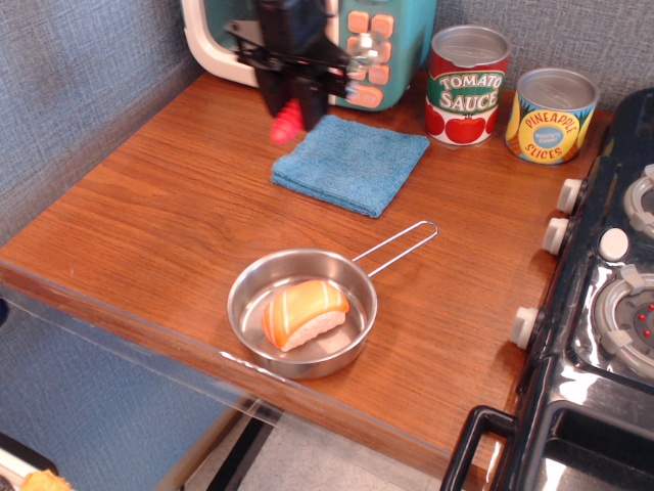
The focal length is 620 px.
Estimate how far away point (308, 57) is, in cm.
41.7
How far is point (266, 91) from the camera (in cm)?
46.2
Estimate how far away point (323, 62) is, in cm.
41.3
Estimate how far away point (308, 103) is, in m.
0.444
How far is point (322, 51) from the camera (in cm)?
42.0
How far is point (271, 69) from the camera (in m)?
0.453
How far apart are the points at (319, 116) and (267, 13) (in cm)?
9.1
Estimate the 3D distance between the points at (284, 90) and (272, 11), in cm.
8.5
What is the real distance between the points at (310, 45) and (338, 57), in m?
0.025
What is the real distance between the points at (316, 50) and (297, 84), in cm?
2.7
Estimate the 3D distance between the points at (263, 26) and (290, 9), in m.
0.027
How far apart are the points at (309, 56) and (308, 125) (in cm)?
6.0
